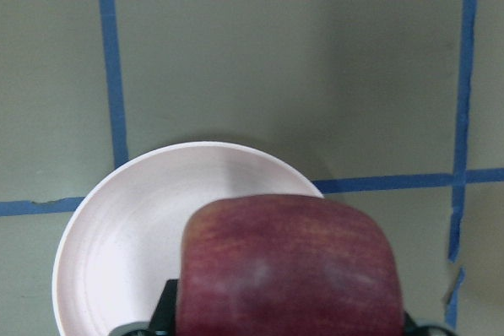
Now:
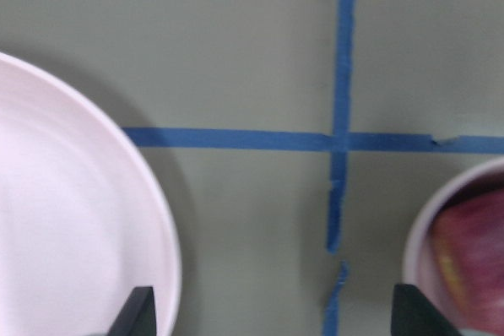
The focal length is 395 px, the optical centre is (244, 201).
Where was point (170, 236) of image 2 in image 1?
hidden
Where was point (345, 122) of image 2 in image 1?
[463, 163]
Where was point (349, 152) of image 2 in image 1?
[466, 185]
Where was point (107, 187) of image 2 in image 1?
hidden
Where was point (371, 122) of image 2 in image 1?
[483, 162]
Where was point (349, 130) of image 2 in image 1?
[465, 169]
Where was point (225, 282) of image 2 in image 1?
hidden
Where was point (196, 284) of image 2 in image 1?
hidden
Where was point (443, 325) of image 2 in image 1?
on the gripper
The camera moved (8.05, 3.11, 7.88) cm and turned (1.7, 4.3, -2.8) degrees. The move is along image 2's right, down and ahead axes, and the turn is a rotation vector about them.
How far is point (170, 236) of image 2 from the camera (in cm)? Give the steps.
Match in image 1: hidden, so can't triangulate
Depth ~ 18.1 cm
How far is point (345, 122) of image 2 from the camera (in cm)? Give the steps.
Match in image 1: (463, 163)
Lens distortion: small
With the camera's turn undone = (463, 163) rotated by (-1.7, -4.3, 2.8) degrees = (427, 186)
Parallax in x = 427 - 345 = 82 px
Pixels from centre = 427 - 244 = 183 px
Depth = (focal length * move right - pixels from centre * move ahead) / parallax = (395 * 8.05 - 183 * 7.88) / 82 = (3179.75 - 1442.04) / 82 = 1737.71 / 82 = 21.2 cm
